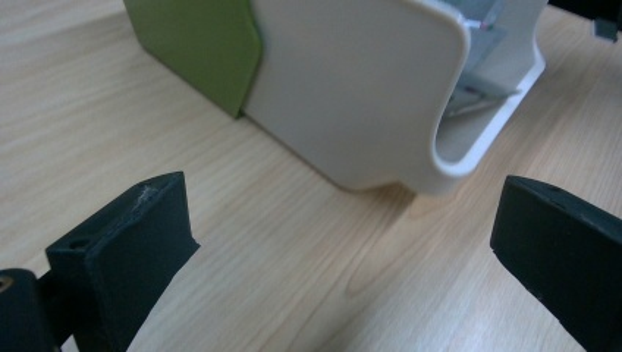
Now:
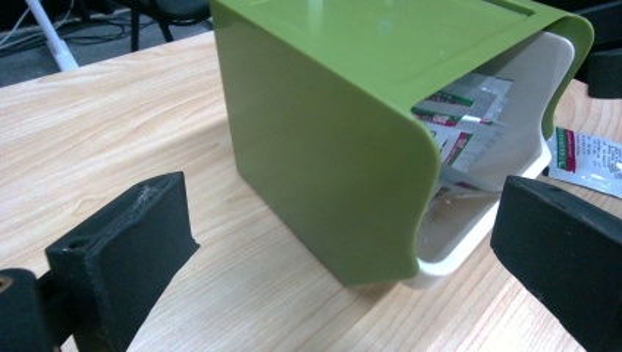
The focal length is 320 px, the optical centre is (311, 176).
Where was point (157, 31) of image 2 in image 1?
out of view
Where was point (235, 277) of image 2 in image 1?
[132, 119]
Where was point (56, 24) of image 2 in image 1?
out of view
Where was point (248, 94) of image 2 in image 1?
out of view
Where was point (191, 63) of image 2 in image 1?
out of view
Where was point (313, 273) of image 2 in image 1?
[206, 113]
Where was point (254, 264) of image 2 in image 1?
[151, 110]
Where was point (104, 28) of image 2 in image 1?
out of view
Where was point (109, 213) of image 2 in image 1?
on the gripper
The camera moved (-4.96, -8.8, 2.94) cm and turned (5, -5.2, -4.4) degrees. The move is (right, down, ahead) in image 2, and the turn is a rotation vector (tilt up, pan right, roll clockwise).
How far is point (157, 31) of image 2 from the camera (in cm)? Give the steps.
In image 1: out of view, so can't triangulate
Depth ≈ 156.2 cm
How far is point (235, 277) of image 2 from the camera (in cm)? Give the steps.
In image 1: (132, 119)
Lens distortion: small
Without the rotation = (132, 119) rotated by (-5, 5.2, 4.4) degrees = (174, 138)
Parallax in y = 138 - 277 = -139 px
Pixels from centre = 138 - 176 = -38 px
Depth = (focal length · move down - pixels from centre · move ahead) / parallax = (320 · (-8.8) - (-38) · 2.94) / (-139) = (-2816 - (-111.72)) / (-139) = -2704.28 / (-139) = 19.5 cm
